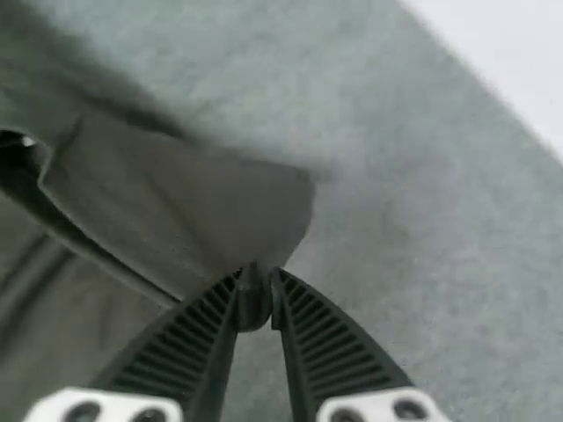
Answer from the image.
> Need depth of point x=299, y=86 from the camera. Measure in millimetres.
around 264 mm
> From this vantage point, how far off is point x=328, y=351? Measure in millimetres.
around 94 mm
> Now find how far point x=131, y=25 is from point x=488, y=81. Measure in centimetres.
around 26.7 cm
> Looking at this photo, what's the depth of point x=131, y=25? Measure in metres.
around 0.228 m
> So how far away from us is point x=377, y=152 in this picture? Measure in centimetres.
around 28.5 cm
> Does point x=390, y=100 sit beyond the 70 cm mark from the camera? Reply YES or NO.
NO
